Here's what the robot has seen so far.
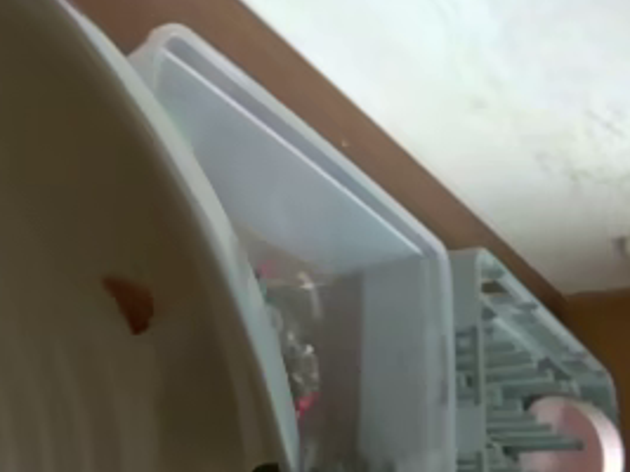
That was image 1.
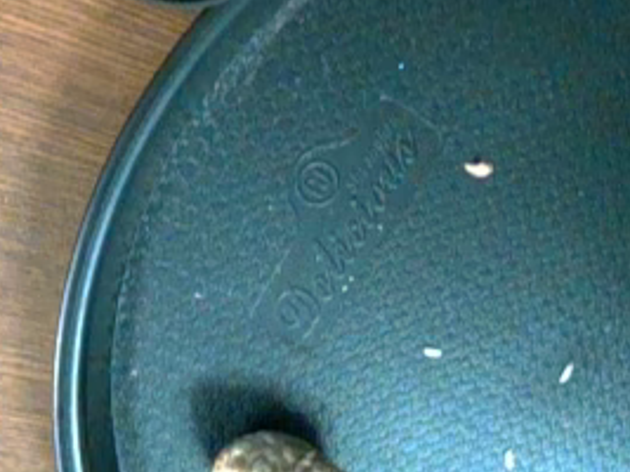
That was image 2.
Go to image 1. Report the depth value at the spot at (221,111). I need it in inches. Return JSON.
{"result_in": 15.7}

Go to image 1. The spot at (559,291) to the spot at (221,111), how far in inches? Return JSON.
{"result_in": 37.2}

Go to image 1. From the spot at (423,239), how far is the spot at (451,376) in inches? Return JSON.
{"result_in": 3.8}

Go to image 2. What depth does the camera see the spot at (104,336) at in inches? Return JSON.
{"result_in": 9.2}

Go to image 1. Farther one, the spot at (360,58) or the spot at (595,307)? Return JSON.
{"result": "spot at (595,307)"}

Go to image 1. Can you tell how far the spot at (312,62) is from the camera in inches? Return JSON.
{"result_in": 25.6}

